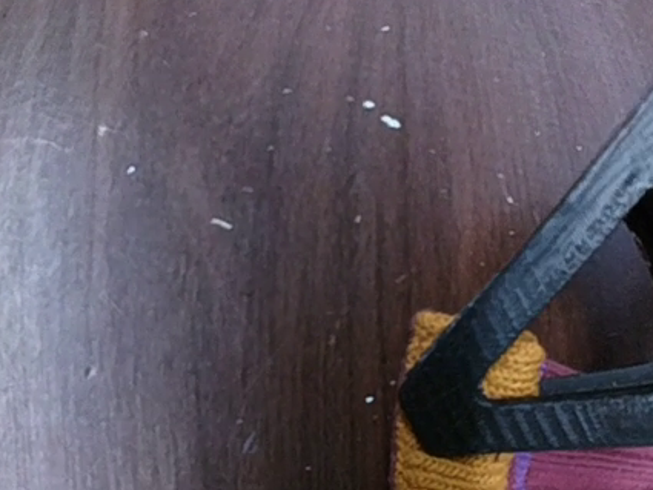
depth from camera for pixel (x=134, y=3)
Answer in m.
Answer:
0.117 m.
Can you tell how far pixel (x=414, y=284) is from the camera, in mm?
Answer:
117 mm.
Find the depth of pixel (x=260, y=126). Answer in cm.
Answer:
11.8 cm.
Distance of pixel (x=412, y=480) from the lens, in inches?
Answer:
3.6 in.
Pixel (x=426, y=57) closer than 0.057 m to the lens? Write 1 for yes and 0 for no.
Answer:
0
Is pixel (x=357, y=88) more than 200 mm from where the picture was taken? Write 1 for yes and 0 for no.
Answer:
0
